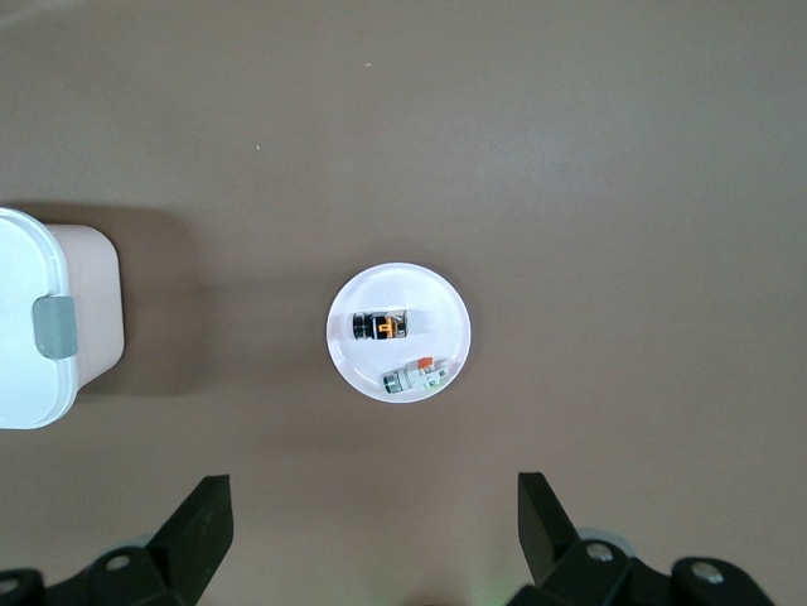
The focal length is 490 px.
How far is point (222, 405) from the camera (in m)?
0.68
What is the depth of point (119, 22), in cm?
58.6
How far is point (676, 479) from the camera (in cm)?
66.8
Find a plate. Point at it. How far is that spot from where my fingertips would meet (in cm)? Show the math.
Where the fingertips would meet: at (374, 482), depth ~ 16.4 cm
Plate: at (438, 322), depth ~ 63.3 cm
Forward = object depth - fingertip depth = 63.3 - 16.4 = 46.9 cm
Right of the fingertips ~ 5.2 cm
Down from the fingertips ~ -3.7 cm
Straight-line distance = sqrt(forward**2 + right**2 + down**2) = sqrt(46.9**2 + 5.2**2 + (-3.7)**2) = 47.3 cm
